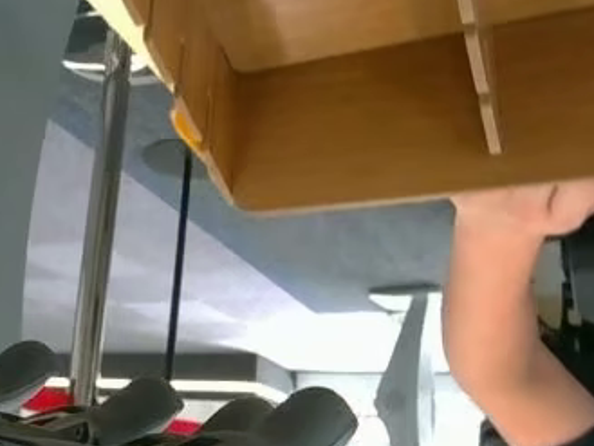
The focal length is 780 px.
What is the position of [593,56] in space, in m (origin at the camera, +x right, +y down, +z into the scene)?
(0.097, -0.056, 0.291)

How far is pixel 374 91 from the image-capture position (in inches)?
12.31

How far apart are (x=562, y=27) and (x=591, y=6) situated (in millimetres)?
11

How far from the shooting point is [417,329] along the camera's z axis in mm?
3734

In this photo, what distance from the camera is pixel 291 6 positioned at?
0.305 metres

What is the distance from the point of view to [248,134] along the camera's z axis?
0.324 m

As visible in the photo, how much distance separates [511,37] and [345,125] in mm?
65

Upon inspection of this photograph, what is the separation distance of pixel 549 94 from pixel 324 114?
0.256 ft

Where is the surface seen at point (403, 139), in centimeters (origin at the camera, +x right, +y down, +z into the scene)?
(3.7, -3.0, 30.1)

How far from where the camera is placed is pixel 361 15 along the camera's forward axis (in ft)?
1.001

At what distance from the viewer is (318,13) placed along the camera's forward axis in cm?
30.6

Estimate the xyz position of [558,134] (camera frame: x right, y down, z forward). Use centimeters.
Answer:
(8.4, -2.9, 28.5)

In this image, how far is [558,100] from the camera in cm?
28.9

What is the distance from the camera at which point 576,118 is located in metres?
0.285

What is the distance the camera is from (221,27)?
1.031 feet
